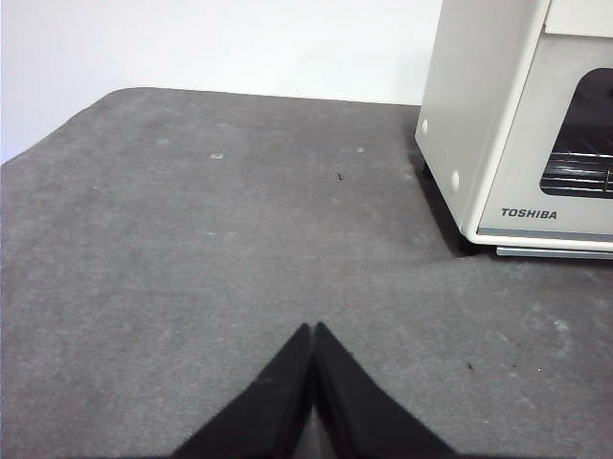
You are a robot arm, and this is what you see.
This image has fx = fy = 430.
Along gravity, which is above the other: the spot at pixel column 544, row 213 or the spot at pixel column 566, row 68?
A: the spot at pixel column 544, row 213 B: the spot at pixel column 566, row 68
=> B
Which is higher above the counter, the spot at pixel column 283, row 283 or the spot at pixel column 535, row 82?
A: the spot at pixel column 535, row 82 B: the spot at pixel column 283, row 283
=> A
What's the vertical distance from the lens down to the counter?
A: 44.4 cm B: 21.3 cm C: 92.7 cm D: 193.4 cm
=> B
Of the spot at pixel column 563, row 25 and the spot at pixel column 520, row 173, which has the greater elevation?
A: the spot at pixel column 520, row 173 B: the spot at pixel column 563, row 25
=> B
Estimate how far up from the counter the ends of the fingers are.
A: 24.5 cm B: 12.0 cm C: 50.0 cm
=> B
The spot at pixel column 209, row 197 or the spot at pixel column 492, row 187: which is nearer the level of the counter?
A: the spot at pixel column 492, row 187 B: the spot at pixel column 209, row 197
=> B
